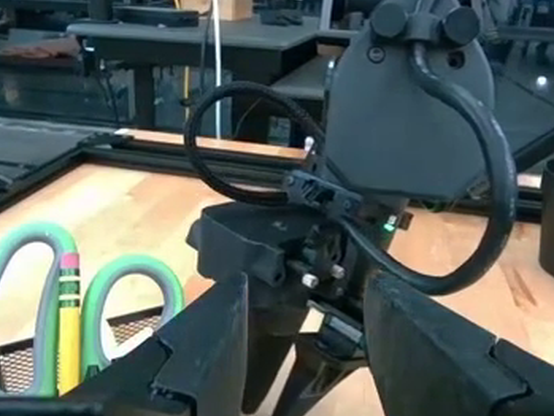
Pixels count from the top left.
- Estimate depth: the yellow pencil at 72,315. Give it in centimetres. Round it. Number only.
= 18
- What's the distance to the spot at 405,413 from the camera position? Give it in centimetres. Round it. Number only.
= 8
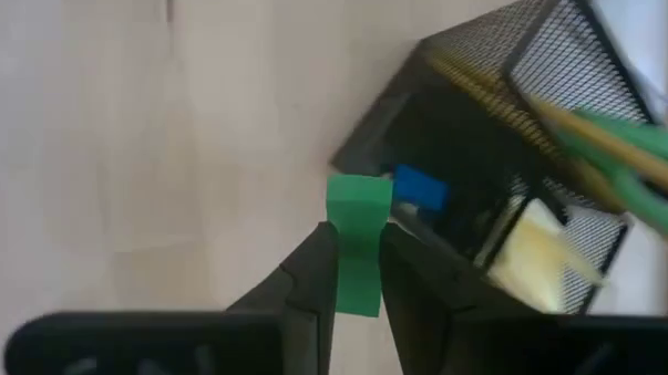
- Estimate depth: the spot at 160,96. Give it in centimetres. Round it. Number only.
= 18
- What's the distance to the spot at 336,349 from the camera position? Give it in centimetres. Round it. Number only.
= 23
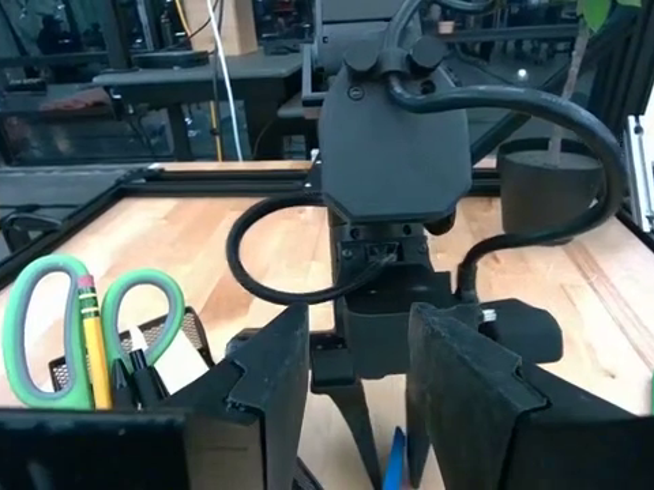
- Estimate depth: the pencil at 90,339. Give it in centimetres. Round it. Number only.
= 20
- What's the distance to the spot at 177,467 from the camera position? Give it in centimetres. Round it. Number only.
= 3
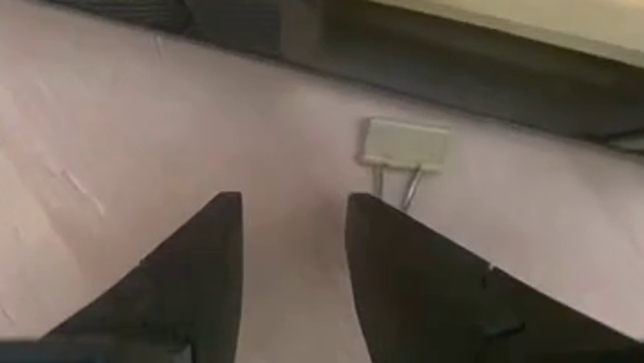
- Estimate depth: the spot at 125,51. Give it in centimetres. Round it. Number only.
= 11
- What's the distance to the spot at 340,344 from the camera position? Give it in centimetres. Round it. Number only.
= 12
